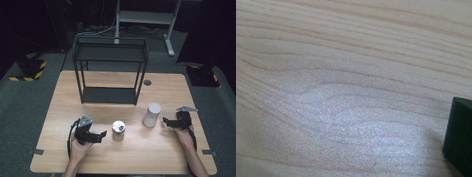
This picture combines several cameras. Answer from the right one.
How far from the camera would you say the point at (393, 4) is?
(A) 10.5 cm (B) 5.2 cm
(A)
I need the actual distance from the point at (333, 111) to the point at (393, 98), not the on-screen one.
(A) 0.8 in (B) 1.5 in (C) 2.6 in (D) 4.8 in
(A)
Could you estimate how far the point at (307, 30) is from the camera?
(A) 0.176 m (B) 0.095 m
(B)
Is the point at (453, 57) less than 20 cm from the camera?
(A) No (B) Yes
(B)
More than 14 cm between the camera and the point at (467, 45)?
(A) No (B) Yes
(A)
